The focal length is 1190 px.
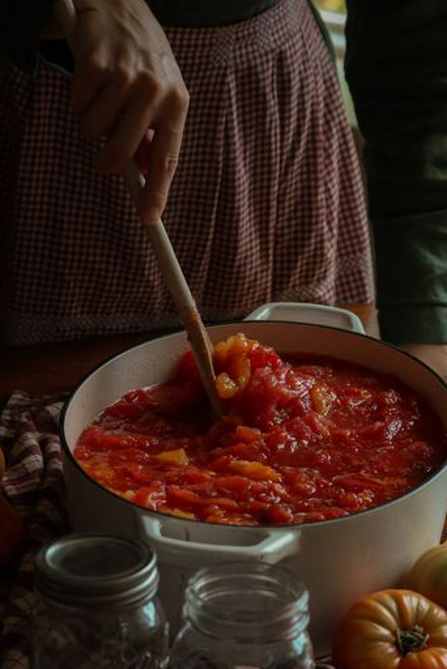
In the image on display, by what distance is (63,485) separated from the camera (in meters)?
1.32

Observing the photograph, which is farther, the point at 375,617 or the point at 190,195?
the point at 190,195

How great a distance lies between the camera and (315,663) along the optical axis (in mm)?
1076

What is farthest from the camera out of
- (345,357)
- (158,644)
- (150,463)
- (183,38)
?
(183,38)

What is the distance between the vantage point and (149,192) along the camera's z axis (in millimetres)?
1259

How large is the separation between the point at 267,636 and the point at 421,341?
80cm

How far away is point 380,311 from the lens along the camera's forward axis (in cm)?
169

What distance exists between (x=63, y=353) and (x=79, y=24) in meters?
0.59

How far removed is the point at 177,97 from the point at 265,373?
0.31 meters

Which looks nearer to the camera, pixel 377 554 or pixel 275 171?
pixel 377 554

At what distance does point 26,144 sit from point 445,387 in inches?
31.4

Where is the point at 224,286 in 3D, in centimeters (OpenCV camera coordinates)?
(0, -8, 190)

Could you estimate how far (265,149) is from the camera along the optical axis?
1895 mm

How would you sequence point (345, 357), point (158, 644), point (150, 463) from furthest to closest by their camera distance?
1. point (345, 357)
2. point (150, 463)
3. point (158, 644)

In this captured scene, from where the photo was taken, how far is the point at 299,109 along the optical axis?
1929 mm

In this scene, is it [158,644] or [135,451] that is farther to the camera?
[135,451]

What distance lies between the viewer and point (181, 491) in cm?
112

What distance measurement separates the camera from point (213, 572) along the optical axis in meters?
0.94

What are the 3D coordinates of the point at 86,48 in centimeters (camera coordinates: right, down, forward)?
(-14, -29, 123)

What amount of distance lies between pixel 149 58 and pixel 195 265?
0.66 meters

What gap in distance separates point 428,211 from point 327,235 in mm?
284

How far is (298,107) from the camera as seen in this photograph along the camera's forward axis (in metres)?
1.93

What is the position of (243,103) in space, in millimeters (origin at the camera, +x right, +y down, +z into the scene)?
(31, -357, 1854)
